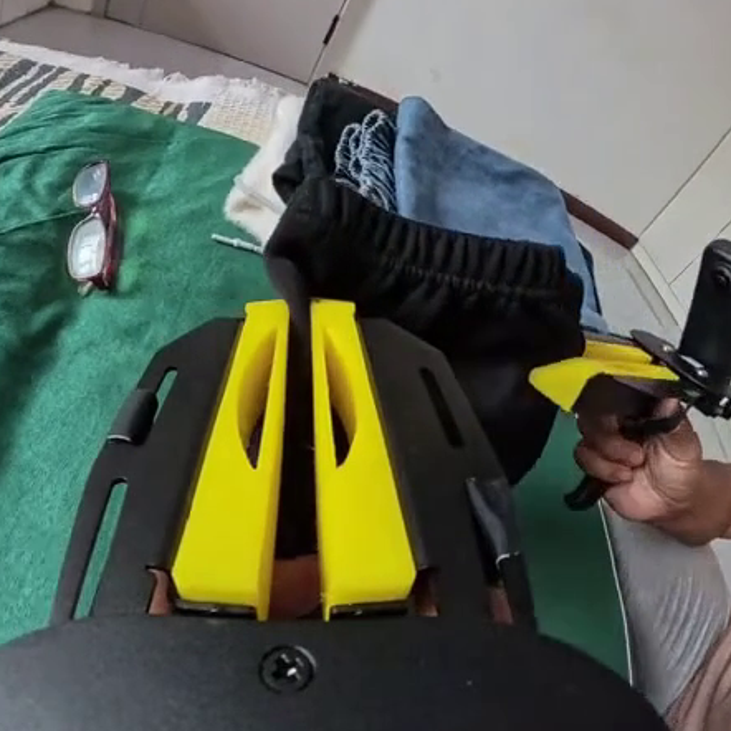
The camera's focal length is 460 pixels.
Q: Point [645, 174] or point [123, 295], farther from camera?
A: Point [645, 174]
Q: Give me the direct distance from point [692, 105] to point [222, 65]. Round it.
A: 2.5 m
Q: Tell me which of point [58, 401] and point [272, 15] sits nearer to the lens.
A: Point [58, 401]
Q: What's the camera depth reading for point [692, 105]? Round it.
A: 1.9 m
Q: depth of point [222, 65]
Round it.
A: 1.8 m
